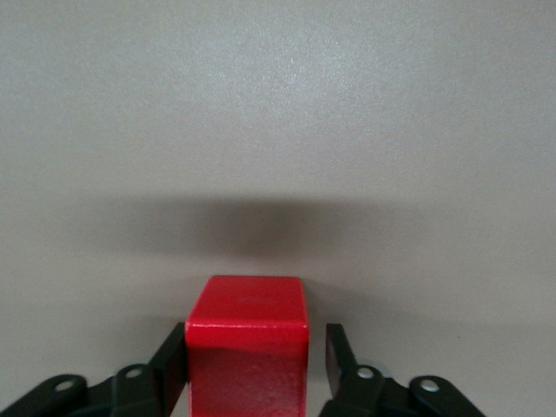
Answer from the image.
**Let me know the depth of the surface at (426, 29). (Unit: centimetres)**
About 15.3 cm.

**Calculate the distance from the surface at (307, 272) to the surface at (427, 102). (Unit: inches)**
About 4.0 in apart.

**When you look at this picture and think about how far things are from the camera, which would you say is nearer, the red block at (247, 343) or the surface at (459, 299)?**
Pretty sure it's the red block at (247, 343).

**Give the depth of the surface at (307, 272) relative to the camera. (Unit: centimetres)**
I'd estimate 17.7 cm.

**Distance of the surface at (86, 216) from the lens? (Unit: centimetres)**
Maybe 17.0 cm.

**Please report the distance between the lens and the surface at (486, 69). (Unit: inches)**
Approximately 6.2 in.

